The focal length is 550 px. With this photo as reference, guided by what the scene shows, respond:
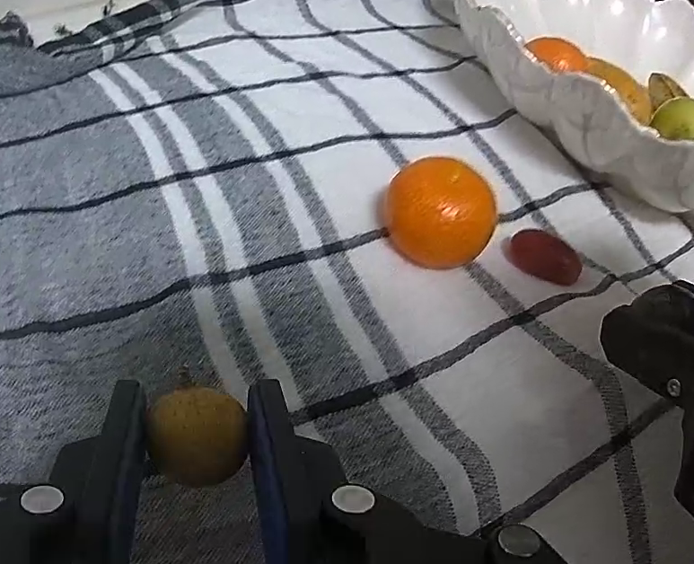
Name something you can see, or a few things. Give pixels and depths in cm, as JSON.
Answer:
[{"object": "checked cloth", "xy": [59, 222], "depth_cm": 20.8}, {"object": "small yellow-brown fruit", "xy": [196, 435], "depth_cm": 10.6}, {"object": "scalloped white bowl", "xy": [589, 114], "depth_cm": 23.1}, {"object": "small red fruit", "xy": [546, 256], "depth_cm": 22.3}]

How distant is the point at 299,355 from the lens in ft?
0.63

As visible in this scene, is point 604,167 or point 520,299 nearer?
point 520,299

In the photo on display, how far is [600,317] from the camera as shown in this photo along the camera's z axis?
22.5cm

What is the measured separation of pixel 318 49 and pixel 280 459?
0.30 m

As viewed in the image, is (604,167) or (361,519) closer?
(361,519)

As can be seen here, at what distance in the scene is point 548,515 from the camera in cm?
16.7

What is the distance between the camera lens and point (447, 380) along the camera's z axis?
0.20 metres

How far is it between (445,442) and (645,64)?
1.232 ft

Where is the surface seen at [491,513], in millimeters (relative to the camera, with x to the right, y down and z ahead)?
(51, 73, 166)

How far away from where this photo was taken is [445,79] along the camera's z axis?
1.084 feet

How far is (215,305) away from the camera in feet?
0.65

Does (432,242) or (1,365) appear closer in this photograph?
(1,365)

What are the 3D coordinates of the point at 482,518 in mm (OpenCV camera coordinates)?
(47, 75, 164)

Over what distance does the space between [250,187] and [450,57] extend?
0.639 feet

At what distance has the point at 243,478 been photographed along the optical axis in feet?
0.52

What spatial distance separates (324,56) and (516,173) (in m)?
0.14

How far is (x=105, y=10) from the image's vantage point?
34.1cm
